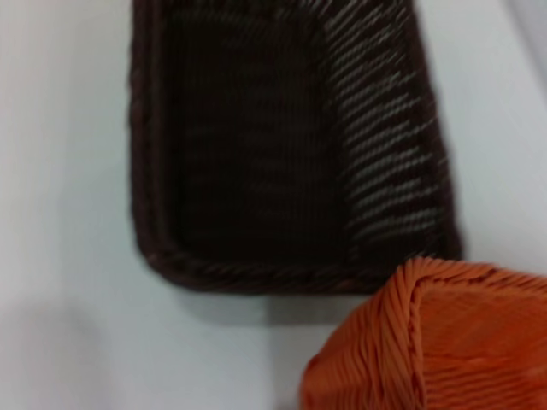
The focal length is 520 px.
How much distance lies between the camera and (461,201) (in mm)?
451

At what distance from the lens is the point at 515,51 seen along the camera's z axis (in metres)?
0.555

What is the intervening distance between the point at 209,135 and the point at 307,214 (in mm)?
92

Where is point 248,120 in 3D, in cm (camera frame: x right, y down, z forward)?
(-2.4, -6.6, 39.6)

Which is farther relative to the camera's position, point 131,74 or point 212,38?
point 212,38

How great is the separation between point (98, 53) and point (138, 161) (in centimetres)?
16.6

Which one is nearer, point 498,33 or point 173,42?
point 173,42

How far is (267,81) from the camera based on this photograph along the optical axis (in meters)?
0.416

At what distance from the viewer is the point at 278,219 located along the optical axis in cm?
37.3

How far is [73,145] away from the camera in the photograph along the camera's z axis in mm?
354

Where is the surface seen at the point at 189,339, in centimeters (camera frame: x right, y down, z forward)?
(-5.7, 8.5, 33.2)

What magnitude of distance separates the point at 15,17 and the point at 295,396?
1.081ft

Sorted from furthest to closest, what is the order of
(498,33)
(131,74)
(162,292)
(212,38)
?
(498,33), (212,38), (162,292), (131,74)

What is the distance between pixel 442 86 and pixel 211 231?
11.10 inches

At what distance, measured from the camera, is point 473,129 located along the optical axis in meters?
0.489

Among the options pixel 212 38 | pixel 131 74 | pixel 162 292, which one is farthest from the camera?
pixel 212 38

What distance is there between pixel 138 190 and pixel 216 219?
104 mm

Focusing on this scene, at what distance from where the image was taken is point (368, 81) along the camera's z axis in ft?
1.302

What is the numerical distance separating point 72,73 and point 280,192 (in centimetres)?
17.1

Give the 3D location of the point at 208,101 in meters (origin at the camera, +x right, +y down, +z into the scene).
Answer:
(-0.053, -0.079, 0.389)

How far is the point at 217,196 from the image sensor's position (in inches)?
14.29

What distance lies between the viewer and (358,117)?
0.400m
